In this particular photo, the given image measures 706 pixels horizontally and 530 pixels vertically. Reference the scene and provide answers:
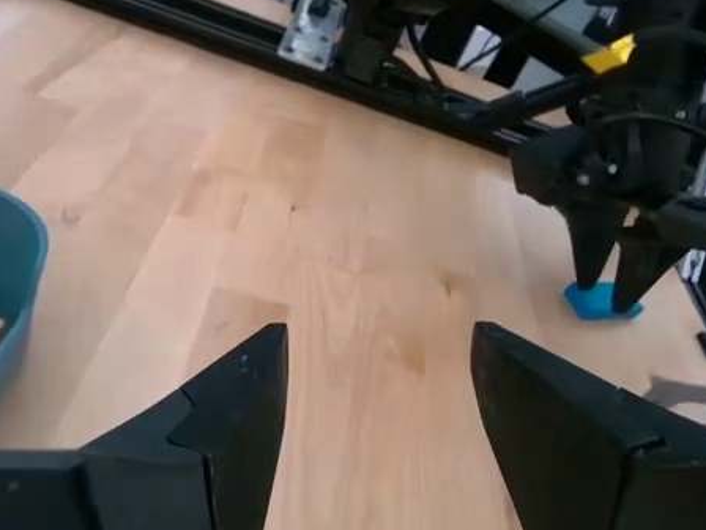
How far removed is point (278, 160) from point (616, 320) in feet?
1.026

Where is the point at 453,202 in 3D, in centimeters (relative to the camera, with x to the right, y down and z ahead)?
(9.0, -5.6, 46.9)

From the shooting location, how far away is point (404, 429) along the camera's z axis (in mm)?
294

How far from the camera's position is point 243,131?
1.423ft

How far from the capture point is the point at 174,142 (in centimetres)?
39.4

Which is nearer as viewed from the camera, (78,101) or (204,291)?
(204,291)

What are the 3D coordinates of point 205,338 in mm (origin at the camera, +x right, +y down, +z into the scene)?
(-84, 42, 289)

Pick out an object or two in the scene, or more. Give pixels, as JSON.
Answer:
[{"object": "block", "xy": [604, 303]}]

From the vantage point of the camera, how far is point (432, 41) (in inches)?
33.80

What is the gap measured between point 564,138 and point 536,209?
0.203 metres

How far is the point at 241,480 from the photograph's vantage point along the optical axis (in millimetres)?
71

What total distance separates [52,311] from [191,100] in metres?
0.241

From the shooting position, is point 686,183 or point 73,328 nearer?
point 73,328

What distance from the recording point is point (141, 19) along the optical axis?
0.489 meters

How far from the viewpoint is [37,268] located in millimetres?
198

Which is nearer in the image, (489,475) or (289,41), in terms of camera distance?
(489,475)

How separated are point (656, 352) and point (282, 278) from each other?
0.312 metres

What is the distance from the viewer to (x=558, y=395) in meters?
0.073
